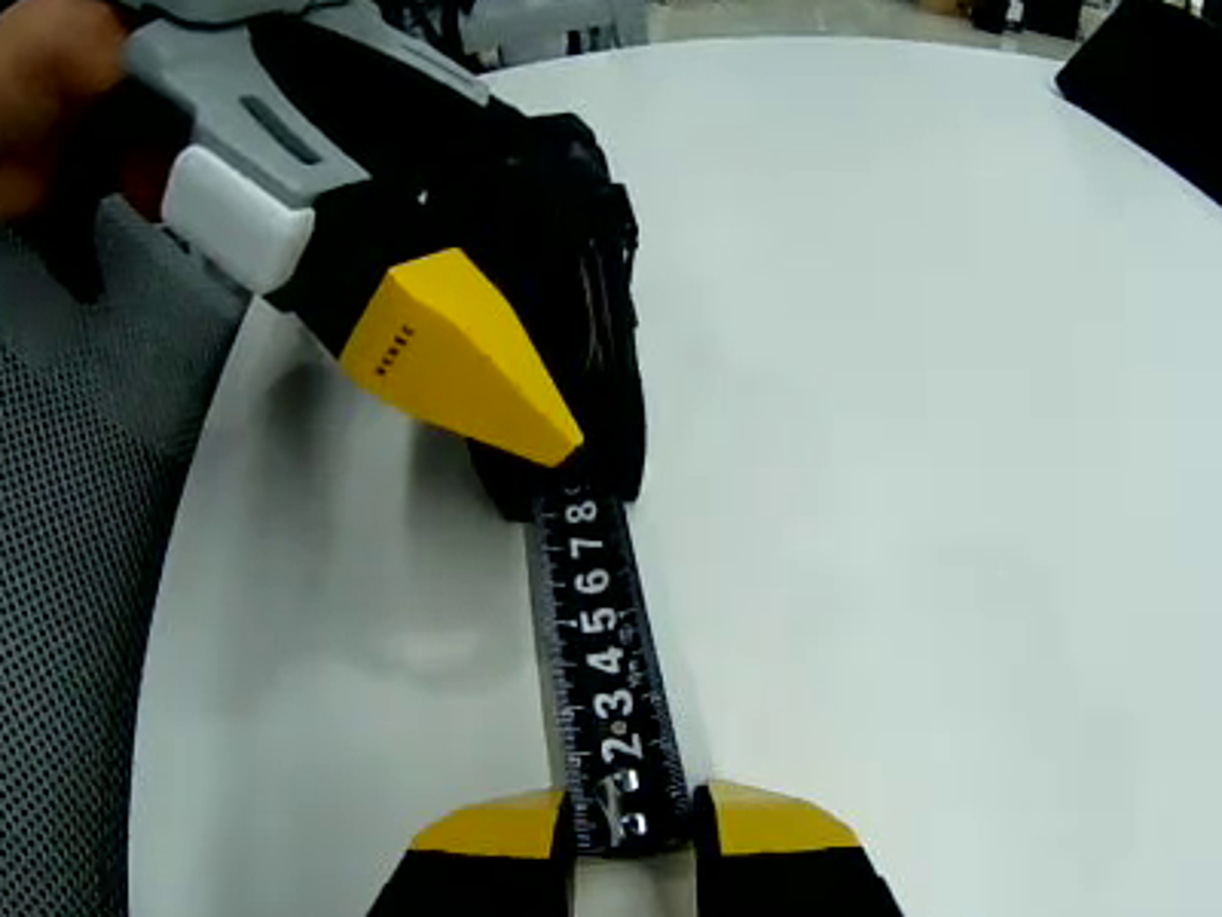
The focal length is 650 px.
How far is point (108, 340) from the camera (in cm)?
19.8
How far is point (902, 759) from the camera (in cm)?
12.1
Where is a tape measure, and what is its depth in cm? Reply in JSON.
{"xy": [606, 704], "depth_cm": 12.4}
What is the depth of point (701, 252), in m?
0.236
